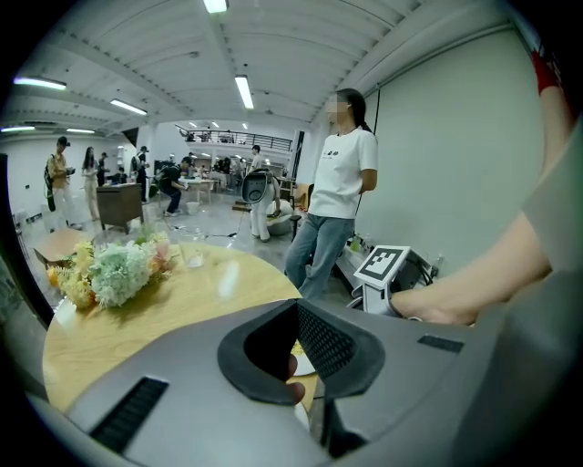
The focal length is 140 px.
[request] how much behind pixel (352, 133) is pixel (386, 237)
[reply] 0.71 m
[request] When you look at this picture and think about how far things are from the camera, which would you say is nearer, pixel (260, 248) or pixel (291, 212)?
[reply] Pixel (260, 248)
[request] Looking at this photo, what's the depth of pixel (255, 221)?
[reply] 2.16 m
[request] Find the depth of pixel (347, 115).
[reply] 0.62 m
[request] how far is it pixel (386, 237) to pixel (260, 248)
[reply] 1.61 m
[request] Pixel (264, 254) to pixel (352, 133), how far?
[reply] 1.60 m
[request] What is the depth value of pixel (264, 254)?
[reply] 1.79 m
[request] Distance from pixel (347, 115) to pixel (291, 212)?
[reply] 1.99 m
